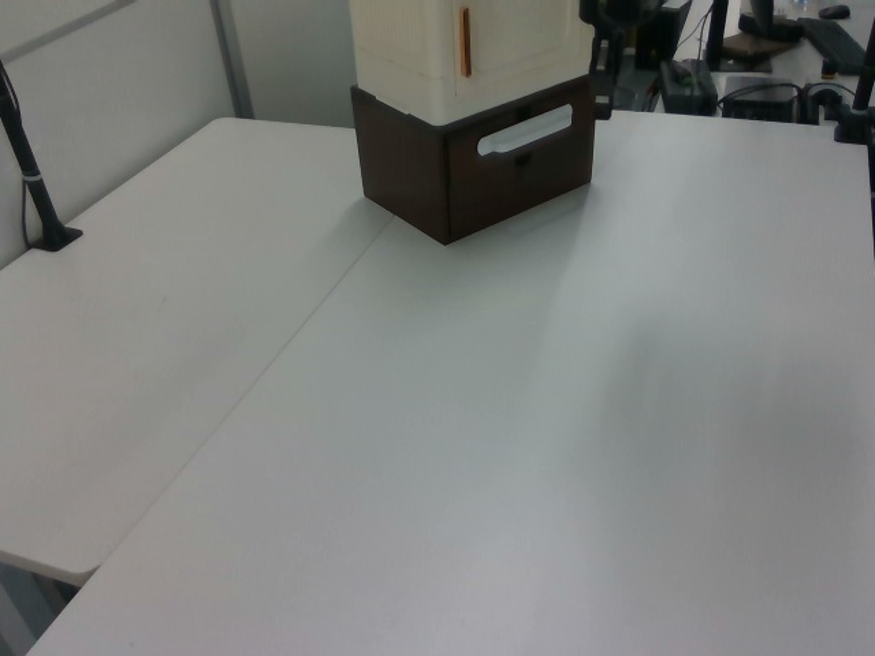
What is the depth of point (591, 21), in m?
0.975
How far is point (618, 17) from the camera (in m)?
0.961
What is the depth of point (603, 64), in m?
0.978
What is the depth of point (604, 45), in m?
0.983
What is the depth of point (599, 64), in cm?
97.9
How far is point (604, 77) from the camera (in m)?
0.989
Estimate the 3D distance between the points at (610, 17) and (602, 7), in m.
0.014
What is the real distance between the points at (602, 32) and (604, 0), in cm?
3.6
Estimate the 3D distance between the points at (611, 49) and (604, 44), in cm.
1.0
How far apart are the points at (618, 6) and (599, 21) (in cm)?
2.7
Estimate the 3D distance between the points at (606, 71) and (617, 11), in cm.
6.6
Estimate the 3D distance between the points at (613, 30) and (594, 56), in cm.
4.9
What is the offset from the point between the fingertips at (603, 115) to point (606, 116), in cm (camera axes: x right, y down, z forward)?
0.1, 0.5, -1.3
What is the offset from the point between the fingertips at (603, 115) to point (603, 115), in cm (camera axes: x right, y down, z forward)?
-0.3, 0.4, -1.4
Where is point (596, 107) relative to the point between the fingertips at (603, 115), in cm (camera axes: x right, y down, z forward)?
-1.1, -0.7, -1.2
